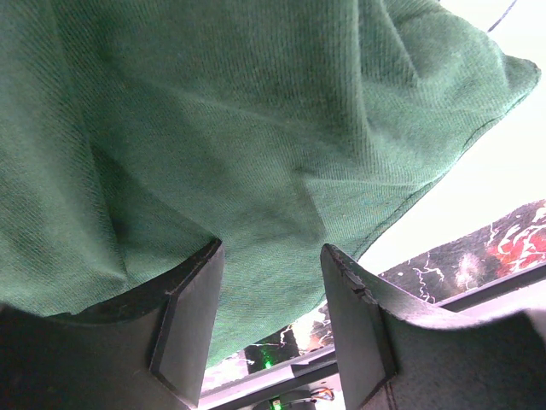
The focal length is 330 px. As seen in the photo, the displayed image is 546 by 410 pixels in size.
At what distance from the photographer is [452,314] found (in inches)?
2.93

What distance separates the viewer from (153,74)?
0.276 ft

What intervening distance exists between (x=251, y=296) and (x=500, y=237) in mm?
173

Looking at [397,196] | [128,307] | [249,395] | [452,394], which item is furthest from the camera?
[249,395]

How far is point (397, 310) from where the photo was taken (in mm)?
76

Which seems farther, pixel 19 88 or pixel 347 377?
pixel 347 377

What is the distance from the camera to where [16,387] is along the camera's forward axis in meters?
0.04

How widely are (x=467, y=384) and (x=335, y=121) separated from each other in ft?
0.23

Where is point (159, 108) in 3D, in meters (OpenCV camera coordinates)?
(-0.032, -0.028, 0.093)

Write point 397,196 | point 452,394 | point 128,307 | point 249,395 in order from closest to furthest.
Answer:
1. point 452,394
2. point 128,307
3. point 397,196
4. point 249,395

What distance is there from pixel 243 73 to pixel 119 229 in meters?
0.07

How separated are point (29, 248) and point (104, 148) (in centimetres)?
4.0

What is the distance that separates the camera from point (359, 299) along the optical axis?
87 mm

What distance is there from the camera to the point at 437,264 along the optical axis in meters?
0.23

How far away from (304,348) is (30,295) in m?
0.21

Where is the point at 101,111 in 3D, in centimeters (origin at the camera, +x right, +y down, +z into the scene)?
(-4.8, -2.7, 9.1)

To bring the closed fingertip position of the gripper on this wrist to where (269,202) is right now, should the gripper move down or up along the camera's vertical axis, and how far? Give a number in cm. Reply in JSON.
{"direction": "up", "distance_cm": 2.1}

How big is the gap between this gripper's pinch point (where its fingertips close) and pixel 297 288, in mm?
29

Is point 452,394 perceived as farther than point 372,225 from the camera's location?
No

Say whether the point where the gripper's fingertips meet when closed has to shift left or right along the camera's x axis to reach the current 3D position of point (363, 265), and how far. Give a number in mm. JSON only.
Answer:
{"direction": "right", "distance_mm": 50}

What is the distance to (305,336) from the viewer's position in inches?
10.25

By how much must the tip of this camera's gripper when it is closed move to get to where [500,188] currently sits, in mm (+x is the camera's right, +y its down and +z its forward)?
(119, -30, 21)

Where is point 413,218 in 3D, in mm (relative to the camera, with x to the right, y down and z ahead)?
(68, 5, 163)

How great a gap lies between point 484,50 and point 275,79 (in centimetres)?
6.2

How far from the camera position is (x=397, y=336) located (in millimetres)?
61

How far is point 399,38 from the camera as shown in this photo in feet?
0.28

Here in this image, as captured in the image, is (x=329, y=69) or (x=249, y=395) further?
(x=249, y=395)
